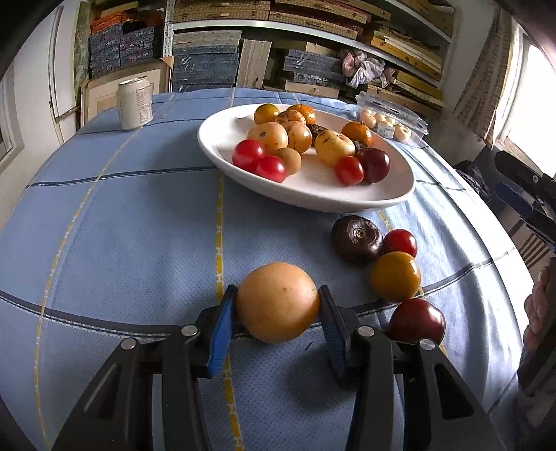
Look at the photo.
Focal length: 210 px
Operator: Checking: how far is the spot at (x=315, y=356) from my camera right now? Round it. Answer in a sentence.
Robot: The distance from the camera to the spot at (x=315, y=356) is 4 inches.
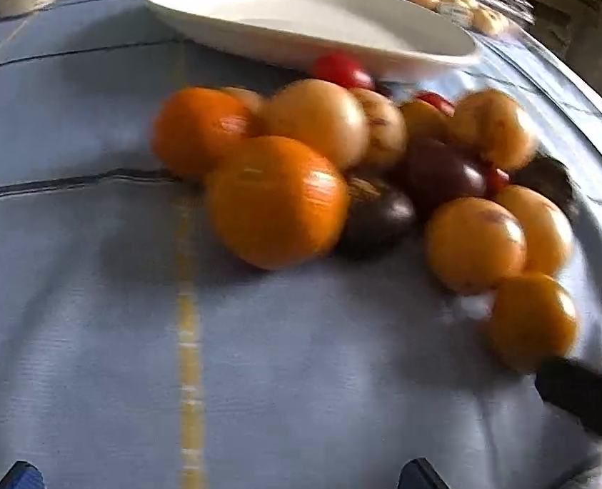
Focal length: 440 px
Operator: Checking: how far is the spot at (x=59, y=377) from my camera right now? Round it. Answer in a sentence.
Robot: The distance from the camera to the spot at (x=59, y=377) is 5 inches.
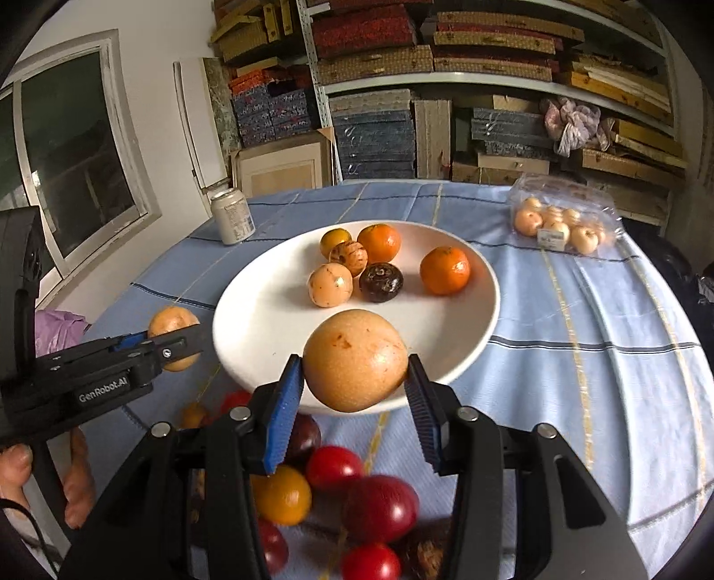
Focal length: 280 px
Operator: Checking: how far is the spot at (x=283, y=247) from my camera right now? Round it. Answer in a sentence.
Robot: The distance from the camera to the spot at (x=283, y=247) is 13 inches.
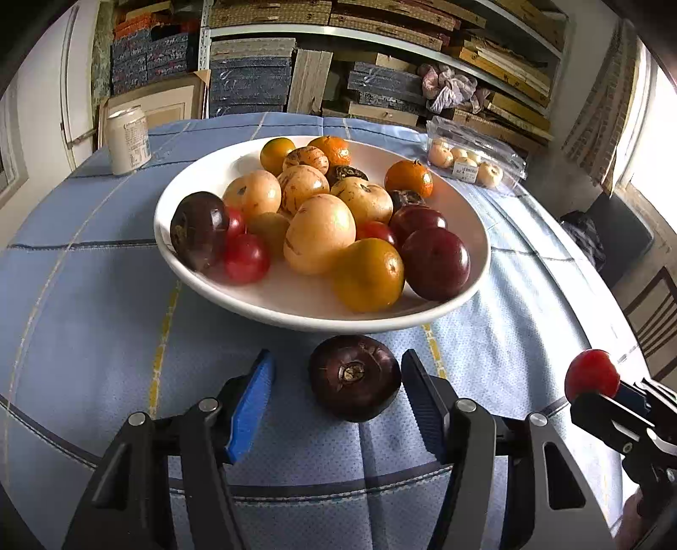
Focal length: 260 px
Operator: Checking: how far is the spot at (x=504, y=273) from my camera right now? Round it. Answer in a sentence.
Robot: The distance from the camera to the spot at (x=504, y=273) is 8 inches.
